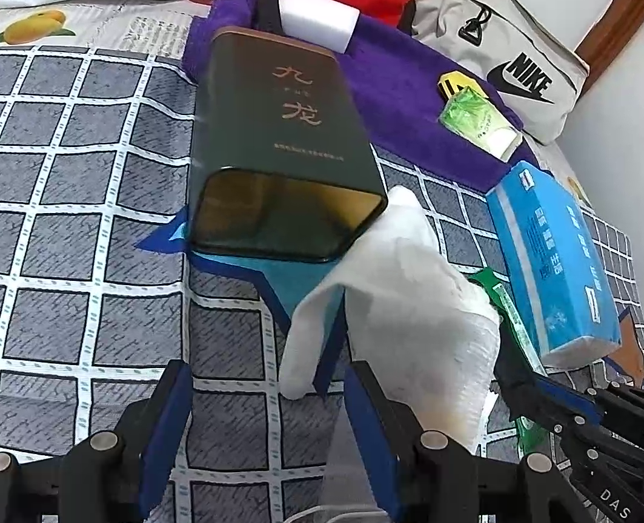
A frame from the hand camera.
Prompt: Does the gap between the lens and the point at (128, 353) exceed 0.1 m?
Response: yes

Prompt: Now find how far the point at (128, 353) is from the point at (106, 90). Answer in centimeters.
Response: 16.2 cm

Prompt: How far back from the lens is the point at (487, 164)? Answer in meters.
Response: 0.288 m

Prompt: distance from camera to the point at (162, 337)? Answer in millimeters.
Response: 135 mm

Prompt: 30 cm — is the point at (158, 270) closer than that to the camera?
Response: yes

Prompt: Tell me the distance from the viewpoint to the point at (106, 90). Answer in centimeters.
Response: 18.2 cm

